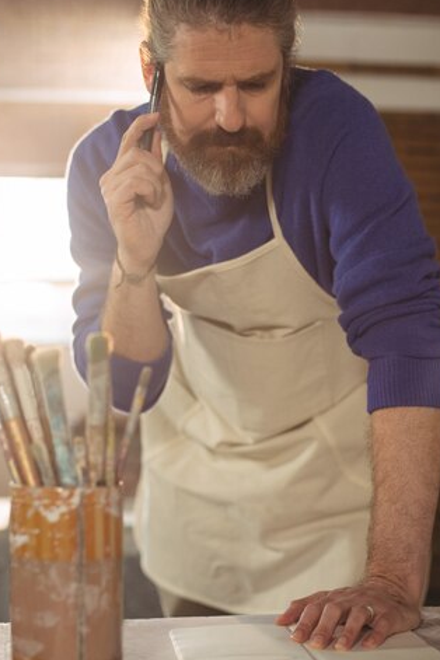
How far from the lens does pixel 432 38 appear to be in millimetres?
3386

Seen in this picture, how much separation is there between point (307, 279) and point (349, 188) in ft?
0.71

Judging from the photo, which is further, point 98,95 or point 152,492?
point 98,95

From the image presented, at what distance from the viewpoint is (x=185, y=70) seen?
135 centimetres

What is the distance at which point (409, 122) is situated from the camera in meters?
3.35

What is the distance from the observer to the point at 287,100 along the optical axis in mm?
1472

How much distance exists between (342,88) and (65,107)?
126 cm

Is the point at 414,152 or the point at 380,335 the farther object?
the point at 414,152

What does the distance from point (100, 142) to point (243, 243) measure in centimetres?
29

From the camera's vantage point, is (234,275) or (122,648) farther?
(234,275)

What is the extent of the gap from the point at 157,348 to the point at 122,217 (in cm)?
23

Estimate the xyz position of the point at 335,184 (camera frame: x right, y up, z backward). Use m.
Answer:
(0.16, 0.20, -1.39)

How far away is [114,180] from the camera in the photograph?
145 cm

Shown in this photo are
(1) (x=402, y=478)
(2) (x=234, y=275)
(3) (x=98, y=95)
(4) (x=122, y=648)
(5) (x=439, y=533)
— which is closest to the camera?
(4) (x=122, y=648)

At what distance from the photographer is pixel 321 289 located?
1.56m

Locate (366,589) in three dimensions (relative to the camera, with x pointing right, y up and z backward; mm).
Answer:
(148, -262, -1034)

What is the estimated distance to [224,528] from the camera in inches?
67.5

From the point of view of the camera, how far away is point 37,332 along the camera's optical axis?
3.24 metres

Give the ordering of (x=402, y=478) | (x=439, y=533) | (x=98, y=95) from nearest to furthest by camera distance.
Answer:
1. (x=402, y=478)
2. (x=98, y=95)
3. (x=439, y=533)

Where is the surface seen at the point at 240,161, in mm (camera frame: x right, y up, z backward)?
(28, 230, -1389)

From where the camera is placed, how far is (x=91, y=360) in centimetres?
78

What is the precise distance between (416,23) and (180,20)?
2133 mm

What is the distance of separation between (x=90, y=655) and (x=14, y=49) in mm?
1623
